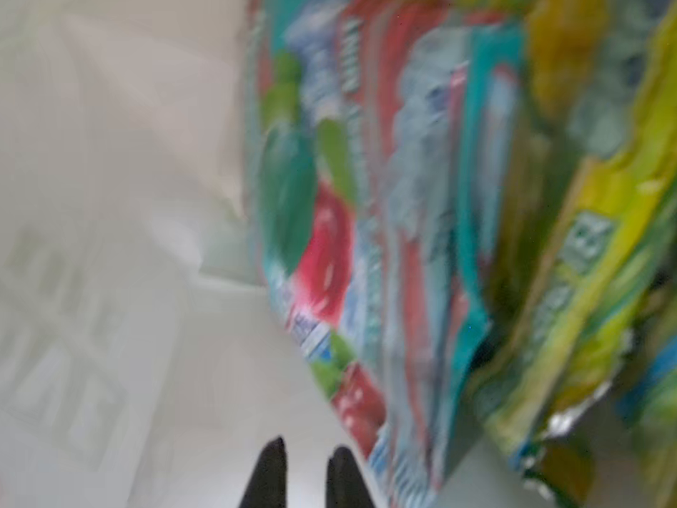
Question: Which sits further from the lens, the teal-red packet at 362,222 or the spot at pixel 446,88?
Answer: the teal-red packet at 362,222

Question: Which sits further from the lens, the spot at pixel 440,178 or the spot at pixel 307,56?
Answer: the spot at pixel 307,56

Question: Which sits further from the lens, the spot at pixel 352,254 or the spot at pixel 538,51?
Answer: the spot at pixel 352,254

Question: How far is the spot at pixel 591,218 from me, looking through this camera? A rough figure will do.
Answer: 10 centimeters

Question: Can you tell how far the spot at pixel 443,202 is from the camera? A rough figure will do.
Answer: 11 centimeters

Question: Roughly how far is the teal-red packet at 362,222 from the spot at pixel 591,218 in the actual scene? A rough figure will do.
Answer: 6 centimeters

